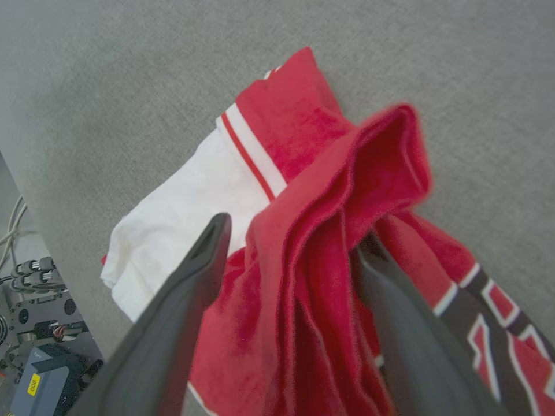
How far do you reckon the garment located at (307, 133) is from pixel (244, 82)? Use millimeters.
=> about 81 mm
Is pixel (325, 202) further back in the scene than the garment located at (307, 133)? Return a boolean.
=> false
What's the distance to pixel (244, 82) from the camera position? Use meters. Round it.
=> about 0.19 m
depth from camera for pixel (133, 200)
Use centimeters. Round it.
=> about 20 cm
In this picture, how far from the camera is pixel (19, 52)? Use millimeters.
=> about 297 mm
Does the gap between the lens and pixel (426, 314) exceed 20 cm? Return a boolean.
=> false
